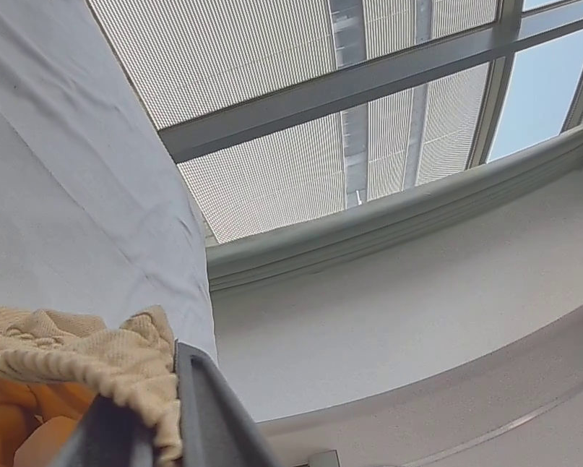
Along the viewing direction, how far away is the spot at x=407, y=83?
Answer:
1.52 m.
the spot at x=490, y=207 further than 1 m from cam
Reply YES or NO.
Answer:
YES.
I need to know which of the spot at x=271, y=296 and the spot at x=270, y=172 is farther from the camera.
Answer:
The spot at x=271, y=296.
What's the distance to the spot at x=173, y=256 from the camera position?
Answer:
1.09 m.
Of the spot at x=372, y=299 and the spot at x=467, y=51, which has the smaller depth?
Answer:
The spot at x=467, y=51.
Estimate the distance that separates the spot at x=467, y=51 and the spot at x=270, y=172.
Answer:
1.03 m.
How much is the distance from the spot at x=372, y=299 to the spot at x=271, y=296?
Answer:
0.58 m.
